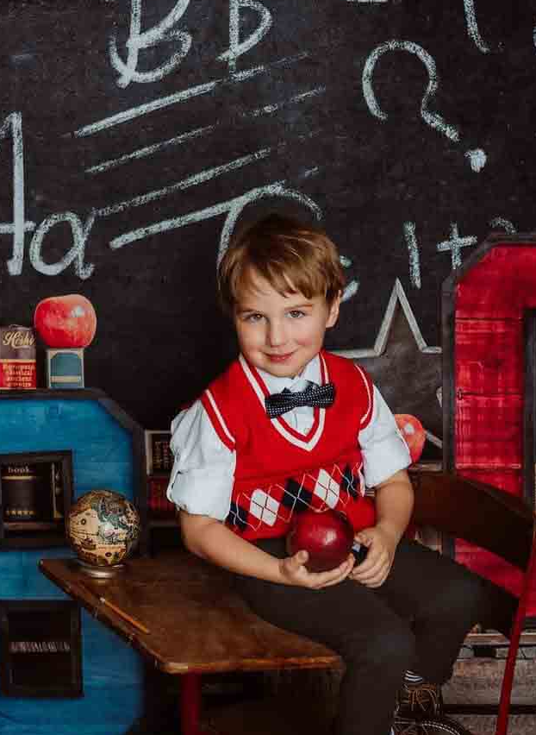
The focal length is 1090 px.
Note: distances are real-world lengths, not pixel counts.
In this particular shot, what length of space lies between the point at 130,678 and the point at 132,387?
885 millimetres

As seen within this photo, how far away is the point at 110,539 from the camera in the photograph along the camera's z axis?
2.72 meters

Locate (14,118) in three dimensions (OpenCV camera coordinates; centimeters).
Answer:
(-75, -73, 325)

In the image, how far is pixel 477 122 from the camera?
10.8 feet

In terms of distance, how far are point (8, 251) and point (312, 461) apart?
1.26 m

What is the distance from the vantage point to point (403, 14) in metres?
3.27

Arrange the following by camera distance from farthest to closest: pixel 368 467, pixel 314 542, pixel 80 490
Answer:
pixel 80 490
pixel 368 467
pixel 314 542

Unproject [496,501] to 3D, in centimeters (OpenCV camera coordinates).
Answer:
(52, 31, 251)

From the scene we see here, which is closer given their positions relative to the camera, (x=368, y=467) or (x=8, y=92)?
(x=368, y=467)

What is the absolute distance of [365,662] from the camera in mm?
2105

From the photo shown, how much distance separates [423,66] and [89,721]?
218 centimetres

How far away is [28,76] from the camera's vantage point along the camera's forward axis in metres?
3.24

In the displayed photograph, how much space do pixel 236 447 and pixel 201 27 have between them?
140 cm

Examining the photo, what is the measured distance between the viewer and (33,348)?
320 centimetres

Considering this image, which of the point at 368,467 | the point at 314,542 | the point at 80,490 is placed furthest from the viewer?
the point at 80,490

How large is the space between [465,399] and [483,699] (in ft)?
2.96

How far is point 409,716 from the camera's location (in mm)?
2460

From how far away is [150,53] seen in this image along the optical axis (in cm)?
325

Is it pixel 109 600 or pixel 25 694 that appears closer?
pixel 109 600

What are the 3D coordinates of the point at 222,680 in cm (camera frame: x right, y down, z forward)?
(-14, 97, 334)

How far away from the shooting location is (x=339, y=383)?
262 centimetres

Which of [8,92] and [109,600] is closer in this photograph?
[109,600]

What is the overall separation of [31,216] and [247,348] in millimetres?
1057
